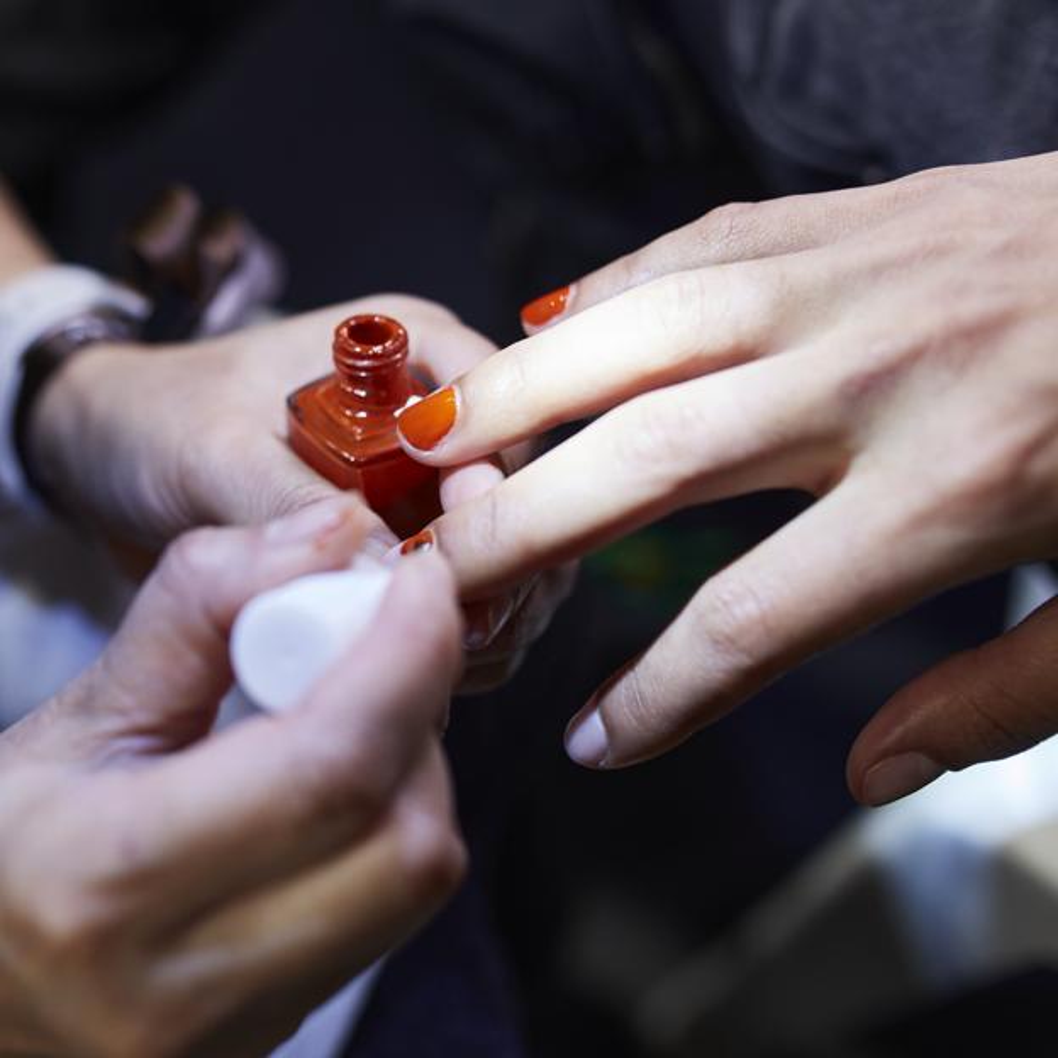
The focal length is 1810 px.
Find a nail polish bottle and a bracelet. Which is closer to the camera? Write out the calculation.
Nail polish bottle: pixel (367, 423), depth ≈ 38.3 cm
Bracelet: pixel (50, 365), depth ≈ 47.2 cm
Compare the depths: 38.3 < 47.2
Closer: nail polish bottle
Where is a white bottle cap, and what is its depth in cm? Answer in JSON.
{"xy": [302, 631], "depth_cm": 32.1}
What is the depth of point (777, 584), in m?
0.348
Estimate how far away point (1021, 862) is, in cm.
53.4
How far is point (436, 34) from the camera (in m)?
0.562
